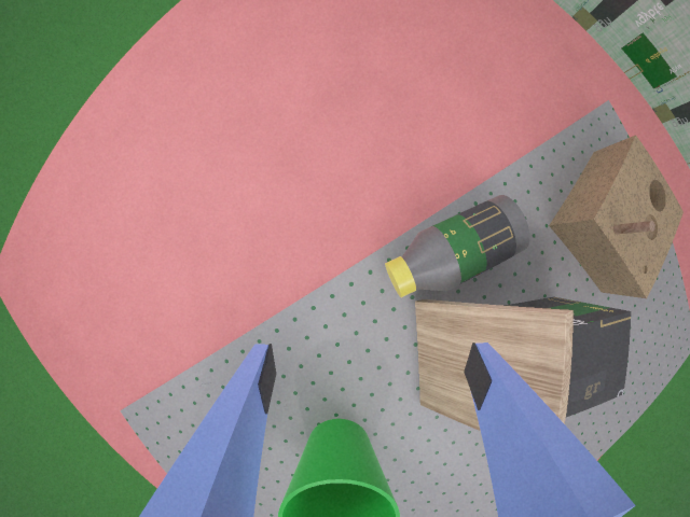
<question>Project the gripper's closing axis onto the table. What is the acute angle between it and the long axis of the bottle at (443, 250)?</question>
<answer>25°.</answer>
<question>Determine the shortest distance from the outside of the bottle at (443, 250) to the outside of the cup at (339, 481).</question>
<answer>4.8 inches.</answer>
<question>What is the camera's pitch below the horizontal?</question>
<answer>89°.</answer>
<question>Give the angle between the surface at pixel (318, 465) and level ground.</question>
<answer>83°.</answer>
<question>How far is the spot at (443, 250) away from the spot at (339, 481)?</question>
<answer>6.9 inches.</answer>
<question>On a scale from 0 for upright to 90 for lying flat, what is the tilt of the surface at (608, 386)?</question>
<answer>90°.</answer>
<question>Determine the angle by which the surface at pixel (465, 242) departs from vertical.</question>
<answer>78°.</answer>
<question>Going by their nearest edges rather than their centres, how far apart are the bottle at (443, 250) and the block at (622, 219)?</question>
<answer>2.2 inches.</answer>
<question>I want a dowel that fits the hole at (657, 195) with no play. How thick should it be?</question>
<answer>1.3 inches.</answer>
